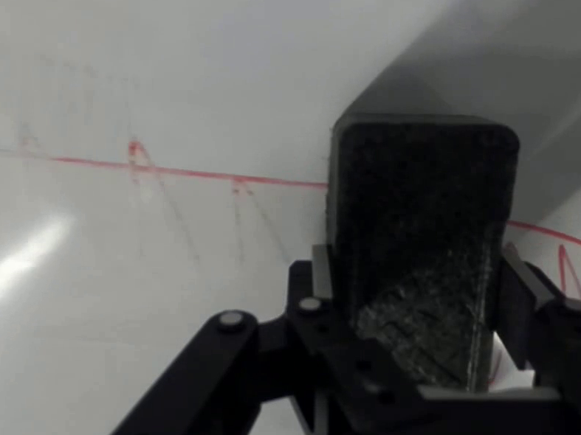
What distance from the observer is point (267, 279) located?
0.630ft

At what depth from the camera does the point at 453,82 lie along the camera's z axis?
6.93 inches

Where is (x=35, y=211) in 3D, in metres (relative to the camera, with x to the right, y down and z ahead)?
(-0.089, -0.002, 0.180)

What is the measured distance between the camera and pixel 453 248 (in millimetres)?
146

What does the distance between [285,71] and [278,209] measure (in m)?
0.049

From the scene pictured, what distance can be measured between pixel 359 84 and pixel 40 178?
115 millimetres

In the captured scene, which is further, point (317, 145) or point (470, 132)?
point (317, 145)

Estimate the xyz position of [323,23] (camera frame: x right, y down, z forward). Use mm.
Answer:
(11, -65, 167)

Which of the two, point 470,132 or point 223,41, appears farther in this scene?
point 223,41

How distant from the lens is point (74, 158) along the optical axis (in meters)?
0.176

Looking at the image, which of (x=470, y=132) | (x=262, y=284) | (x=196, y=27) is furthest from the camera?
(x=262, y=284)

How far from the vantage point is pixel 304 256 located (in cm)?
18.9

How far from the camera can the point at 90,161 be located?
0.580ft

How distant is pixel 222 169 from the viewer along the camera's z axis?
179mm

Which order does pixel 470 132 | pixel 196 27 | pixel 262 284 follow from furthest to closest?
pixel 262 284 → pixel 196 27 → pixel 470 132

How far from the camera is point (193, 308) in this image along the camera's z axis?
0.633 ft

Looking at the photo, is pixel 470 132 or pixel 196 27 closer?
pixel 470 132

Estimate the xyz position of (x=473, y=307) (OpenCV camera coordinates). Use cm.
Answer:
(5.5, 2.7, 15.1)

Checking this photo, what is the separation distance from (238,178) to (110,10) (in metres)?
0.067

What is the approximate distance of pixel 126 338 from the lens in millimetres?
194

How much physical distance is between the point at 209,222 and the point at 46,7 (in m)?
0.086

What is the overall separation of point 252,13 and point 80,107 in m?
0.066

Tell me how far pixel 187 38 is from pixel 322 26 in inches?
1.75
